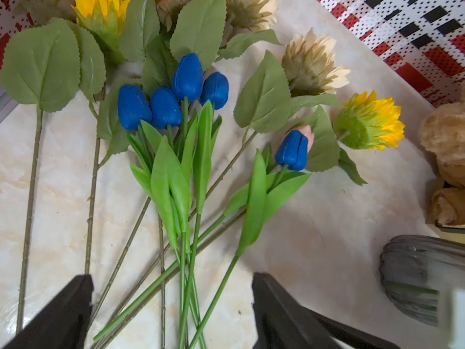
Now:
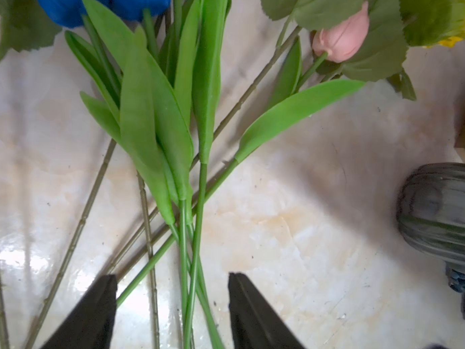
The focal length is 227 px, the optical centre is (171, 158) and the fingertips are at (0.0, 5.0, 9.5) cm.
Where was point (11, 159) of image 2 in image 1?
[97, 214]
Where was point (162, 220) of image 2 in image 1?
[171, 253]
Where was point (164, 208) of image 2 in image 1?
[171, 235]
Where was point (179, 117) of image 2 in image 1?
[183, 179]
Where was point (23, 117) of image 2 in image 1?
[105, 191]
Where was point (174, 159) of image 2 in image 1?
[178, 203]
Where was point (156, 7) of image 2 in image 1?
[173, 124]
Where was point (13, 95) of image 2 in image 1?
[104, 178]
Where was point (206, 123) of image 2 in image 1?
[200, 188]
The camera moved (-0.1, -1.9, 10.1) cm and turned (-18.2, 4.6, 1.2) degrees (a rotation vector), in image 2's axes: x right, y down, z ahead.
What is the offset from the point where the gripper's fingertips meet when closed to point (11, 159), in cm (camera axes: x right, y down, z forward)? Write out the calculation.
Match in image 1: (97, 214)
Lens distortion: small
Without the rotation = (97, 214) rotated by (18.2, -4.6, -1.2) degrees = (79, 143)
Shift in x = 79 - 11 = 68 px
Pixels from centre = 79 - 171 = -92 px
Depth = (focal length * move right - pixels from centre * move ahead) / shift = (227 * (-0.1) - (-92) * 10.1) / 68 = (-22.7 - (-929.2)) / 68 = 906.5 / 68 = 13.3 cm
Right of the camera = (x - centre x) * depth / focal length = (11 - 171) * 13.3 / 227 = -9.4 cm
Down from the camera = (y - centre y) * depth / focal length = (159 - 158) * 13.3 / 227 = 0.1 cm
From the fingertips = (right, down, depth) - fingertips = (-9.4, 0.1, 13.3) - (0.0, 5.0, 9.5) = (-9.4, -4.9, 3.8) cm
Between the fingers? no
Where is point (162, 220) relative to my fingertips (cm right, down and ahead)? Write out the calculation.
Match in image 1: (171, 253)
Lens distortion: small, but non-square pixels can throw off triangulation
Depth ~ 17.6 cm
Right of the camera ~ -0.7 cm
Down from the camera ~ 4.5 cm
From the fingertips = (right, down, depth) - fingertips = (-0.7, 4.5, 17.6) - (0.0, 5.0, 9.5) = (-0.7, -0.5, 8.1) cm
Between the fingers? no
